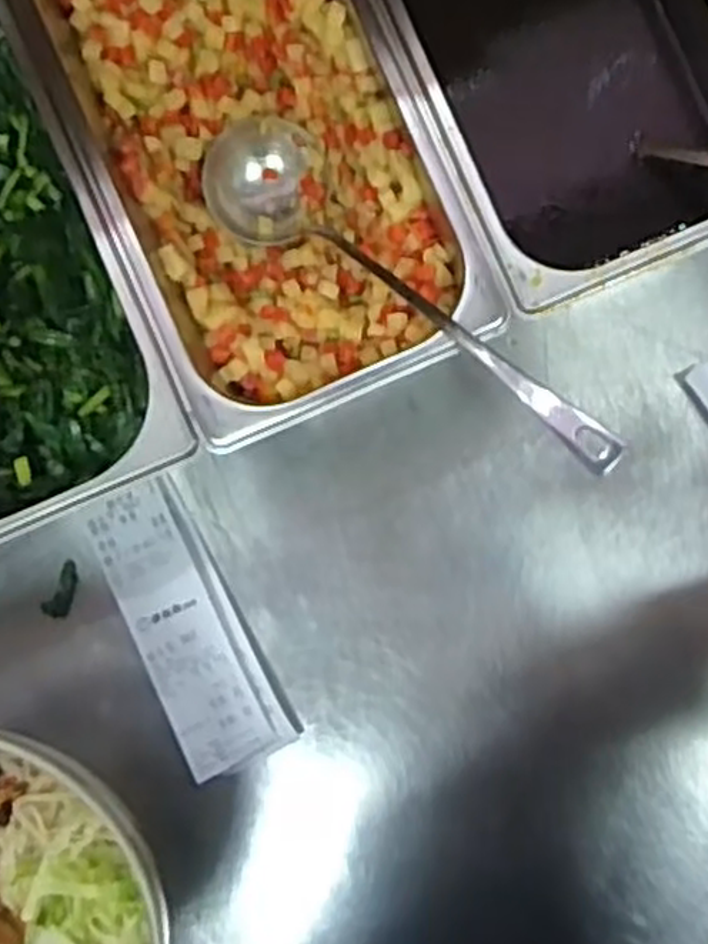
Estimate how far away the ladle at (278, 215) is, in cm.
51.8
